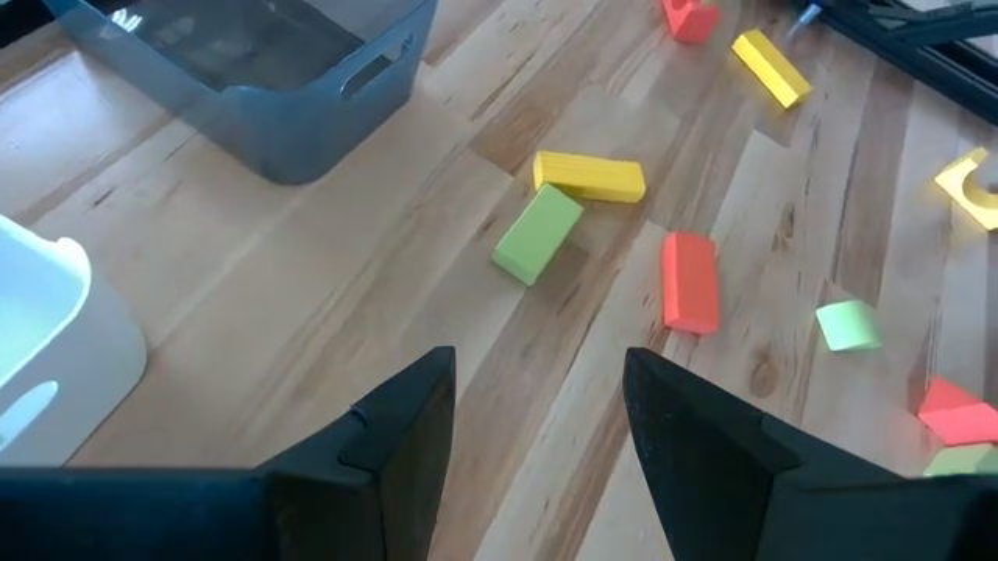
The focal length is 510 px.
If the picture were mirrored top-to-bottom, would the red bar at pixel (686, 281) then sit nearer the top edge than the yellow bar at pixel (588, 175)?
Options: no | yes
yes
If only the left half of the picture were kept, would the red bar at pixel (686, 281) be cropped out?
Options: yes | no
yes
